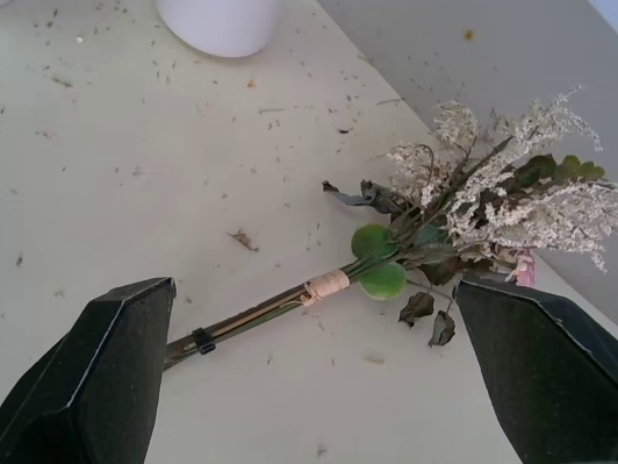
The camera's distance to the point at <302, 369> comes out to 26.1 cm.
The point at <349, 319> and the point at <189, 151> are 14.4 cm apart.
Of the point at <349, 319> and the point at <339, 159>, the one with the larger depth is the point at <339, 159>.
